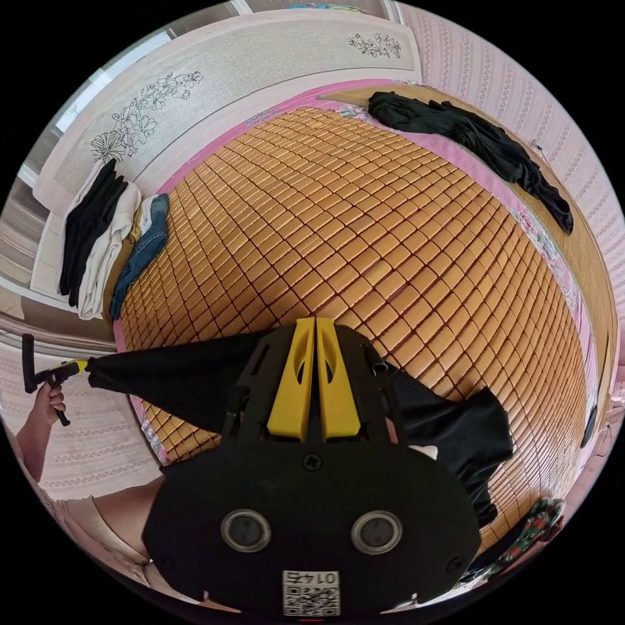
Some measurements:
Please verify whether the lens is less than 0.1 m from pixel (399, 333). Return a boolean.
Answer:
false
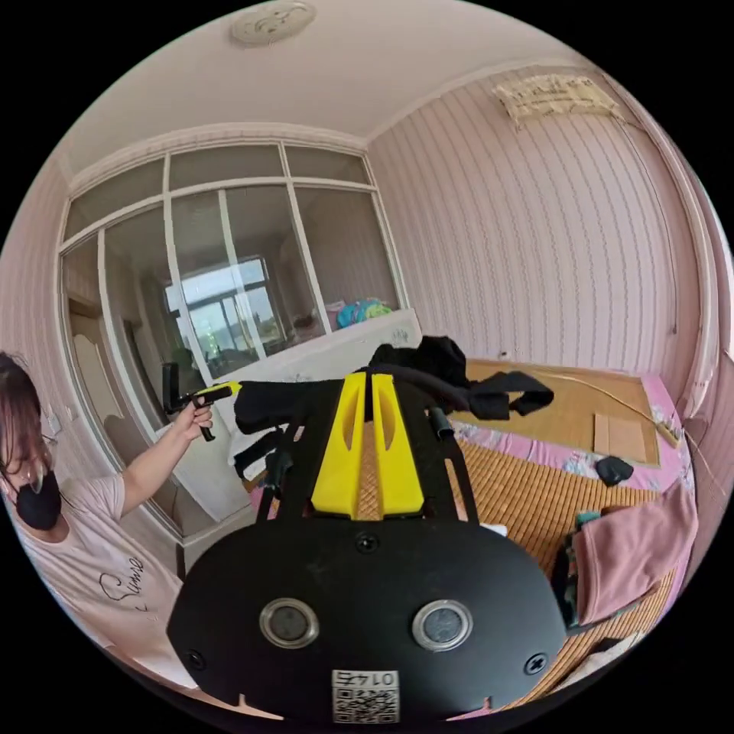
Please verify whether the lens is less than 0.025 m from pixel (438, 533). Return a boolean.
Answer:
false
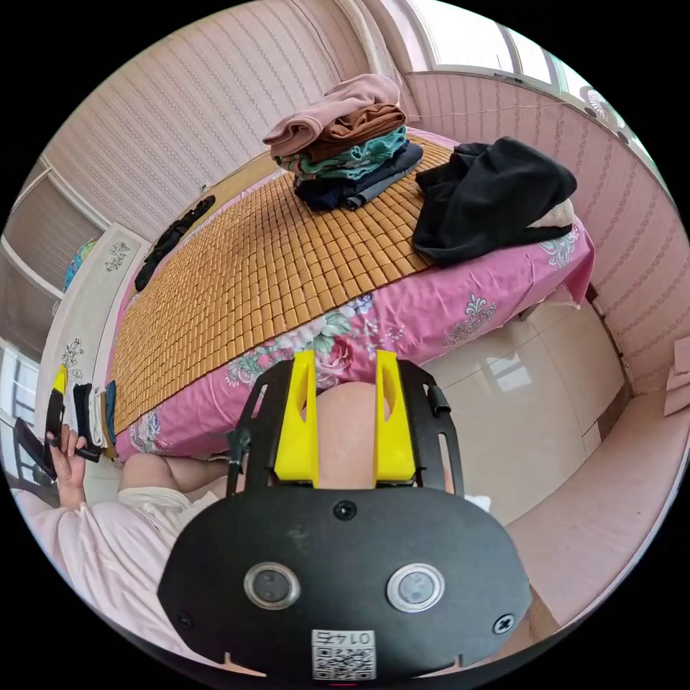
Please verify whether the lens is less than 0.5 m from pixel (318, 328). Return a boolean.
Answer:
true
